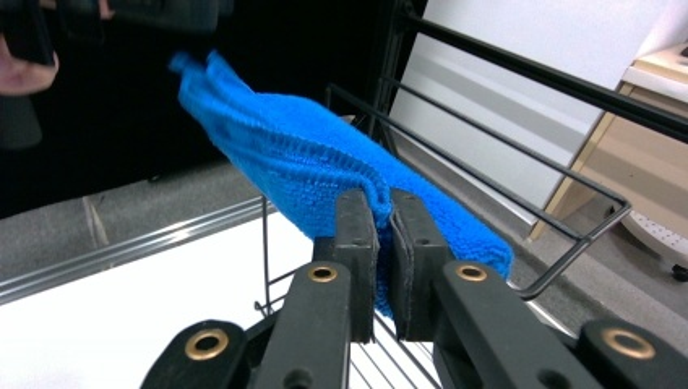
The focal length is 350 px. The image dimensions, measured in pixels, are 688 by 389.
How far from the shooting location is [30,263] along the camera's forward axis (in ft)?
3.633

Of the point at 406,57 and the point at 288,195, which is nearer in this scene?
the point at 288,195

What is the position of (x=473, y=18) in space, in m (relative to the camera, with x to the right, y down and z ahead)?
(0.489, -0.664, 1.312)

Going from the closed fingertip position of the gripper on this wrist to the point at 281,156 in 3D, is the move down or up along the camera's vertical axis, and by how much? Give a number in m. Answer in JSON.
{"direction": "up", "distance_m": 0.025}

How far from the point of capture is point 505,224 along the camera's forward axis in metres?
1.470

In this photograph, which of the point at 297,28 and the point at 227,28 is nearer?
the point at 227,28

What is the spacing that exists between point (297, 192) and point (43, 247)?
1.414 m

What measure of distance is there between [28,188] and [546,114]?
5.750 ft

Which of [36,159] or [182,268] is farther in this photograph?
[36,159]

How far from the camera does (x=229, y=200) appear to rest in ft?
4.743

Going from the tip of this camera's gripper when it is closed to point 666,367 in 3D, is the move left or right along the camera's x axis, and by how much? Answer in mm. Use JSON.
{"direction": "right", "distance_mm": 34}

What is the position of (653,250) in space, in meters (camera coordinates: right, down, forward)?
(1.219, 0.216, 1.371)

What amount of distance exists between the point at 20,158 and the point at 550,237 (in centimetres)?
190.9

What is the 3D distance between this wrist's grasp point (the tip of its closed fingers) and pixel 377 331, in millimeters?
320

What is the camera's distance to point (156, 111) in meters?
1.211

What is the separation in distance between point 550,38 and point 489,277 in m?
1.345

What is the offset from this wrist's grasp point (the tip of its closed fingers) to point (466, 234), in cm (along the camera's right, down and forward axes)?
(3.1, 0.4, 0.1)

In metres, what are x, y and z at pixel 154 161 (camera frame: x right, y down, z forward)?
(-0.713, -0.130, 1.333)

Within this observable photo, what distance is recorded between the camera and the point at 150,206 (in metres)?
1.354

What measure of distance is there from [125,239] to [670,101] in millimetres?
1723

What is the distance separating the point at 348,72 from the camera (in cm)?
154.2

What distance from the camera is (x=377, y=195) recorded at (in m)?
0.110

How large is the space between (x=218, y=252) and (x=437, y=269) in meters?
0.423

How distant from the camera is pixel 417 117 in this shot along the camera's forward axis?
169.7 centimetres

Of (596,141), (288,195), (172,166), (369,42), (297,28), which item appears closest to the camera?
(288,195)

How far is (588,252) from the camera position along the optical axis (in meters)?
1.412

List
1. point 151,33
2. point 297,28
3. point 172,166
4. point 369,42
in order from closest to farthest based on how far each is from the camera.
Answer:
point 151,33 → point 297,28 → point 172,166 → point 369,42
